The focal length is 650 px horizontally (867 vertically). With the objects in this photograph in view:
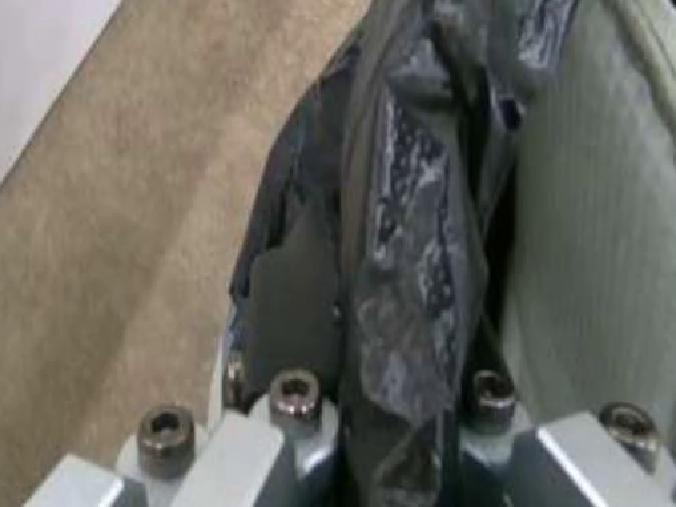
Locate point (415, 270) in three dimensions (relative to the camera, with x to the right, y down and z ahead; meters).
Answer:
(0.011, 0.002, 0.100)

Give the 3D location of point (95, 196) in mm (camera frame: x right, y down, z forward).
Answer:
(-214, -38, 558)

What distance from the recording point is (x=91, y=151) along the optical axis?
57.1 cm

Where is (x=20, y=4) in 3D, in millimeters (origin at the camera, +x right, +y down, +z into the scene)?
(-212, -125, 417)

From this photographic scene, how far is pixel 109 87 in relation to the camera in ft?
1.969

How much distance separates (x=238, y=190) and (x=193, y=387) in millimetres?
150

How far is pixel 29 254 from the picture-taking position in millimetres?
523

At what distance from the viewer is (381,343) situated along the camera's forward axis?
9.8 cm

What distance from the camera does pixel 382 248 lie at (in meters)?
0.099

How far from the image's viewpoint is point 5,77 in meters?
0.439

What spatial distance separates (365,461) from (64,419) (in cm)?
45.4

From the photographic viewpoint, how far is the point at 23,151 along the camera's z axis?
542mm

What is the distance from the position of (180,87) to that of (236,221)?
12.3 cm

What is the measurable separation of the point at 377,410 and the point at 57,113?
551mm

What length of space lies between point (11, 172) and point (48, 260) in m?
0.067

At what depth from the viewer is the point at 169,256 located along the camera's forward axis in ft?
1.843

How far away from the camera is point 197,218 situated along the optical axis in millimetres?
583
